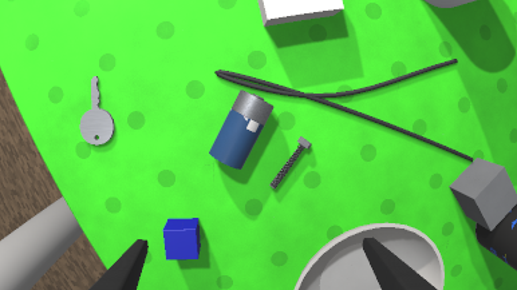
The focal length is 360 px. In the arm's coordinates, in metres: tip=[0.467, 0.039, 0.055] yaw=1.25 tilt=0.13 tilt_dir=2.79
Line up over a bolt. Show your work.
Bolt: at (291, 161)
Where the gripper would land: (244, 170)
Gap right in the image ≈ 0.034 m
Gap up in the image ≈ 0.008 m
Image right, in the arm's axes = (cos(yaw), sin(yaw)) = (cos(1.25), sin(1.25)) = (0.315, 0.949)
Image up, in the arm's axes = (-sin(yaw), cos(yaw)) = (-0.949, 0.315)
Move = gap right * image right + gap up * image up = 0.034 * (0.315, 0.949) + 0.008 * (-0.949, 0.315) = (0.003, 0.035) m
Target = tip + move = (0.467, 0.039) + (0.003, 0.035) = (0.470, 0.074) m
Distance to move = sqrt(0.003^2 + 0.035^2) = 0.035 m
Lined up before the move (within 0.02 m)? 0.035 >= 0.02, so no
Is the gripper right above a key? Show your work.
Key: at (97, 119)
Where the gripper would land: (244, 170)
Gap right in the image ≈ -0.111 m
Gap up in the image ≈ 0.040 m
Image right, in the arm's axes = (cos(yaw), sin(yaw)) = (cos(1.25), sin(1.25)) = (0.315, 0.949)
Image up, in the arm's axes = (-sin(yaw), cos(yaw)) = (-0.949, 0.315)
Move = gap right * image right + gap up * image up = -0.111 * (0.315, 0.949) + 0.040 * (-0.949, 0.315) = (-0.073, -0.093) m
Target = tip + move = (0.467, 0.039) + (-0.073, -0.093) = (0.394, -0.054) m
Distance to move = sqrt((-0.073)^2 + (-0.093)^2) = 0.118 m
Lined up (within 0.02 m)? 0.118 >= 0.02, so no
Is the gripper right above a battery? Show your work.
Battery: at (241, 130)
Where the gripper would land: (244, 170)
Gap right in the image ≈ -0.003 m
Gap up in the image ≈ 0.033 m
Image right, in the arm's axes = (cos(yaw), sin(yaw)) = (cos(1.25), sin(1.25)) = (0.315, 0.949)
Image up, in the arm's axes = (-sin(yaw), cos(yaw)) = (-0.949, 0.315)
Move = gap right * image right + gap up * image up = -0.003 * (0.315, 0.949) + 0.033 * (-0.949, 0.315) = (-0.032, 0.008) m
Target = tip + move = (0.467, 0.039) + (-0.032, 0.008) = (0.435, 0.047) m
Distance to move = sqrt((-0.032)^2 + 0.008^2) = 0.033 m
Lined up (within 0.02 m)? 0.033 >= 0.02, so no
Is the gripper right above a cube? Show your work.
Cube: at (182, 238)
Where the gripper would land: (244, 170)
Gap right in the image ≈ -0.045 m
Gap up in the image ≈ -0.045 m
Image right, in the arm's axes = (cos(yaw), sin(yaw)) = (cos(1.25), sin(1.25)) = (0.315, 0.949)
Image up, in the arm's axes = (-sin(yaw), cos(yaw)) = (-0.949, 0.315)
Move = gap right * image right + gap up * image up = -0.045 * (0.315, 0.949) + (-0.045) * (-0.949, 0.315) = (0.029, -0.057) m
Target = tip + move = (0.467, 0.039) + (0.029, -0.057) = (0.496, -0.018) m
Distance to move = sqrt(0.029^2 + (-0.057)^2) = 0.064 m
Lined up (within 0.02 m)? 0.064 >= 0.02, so no
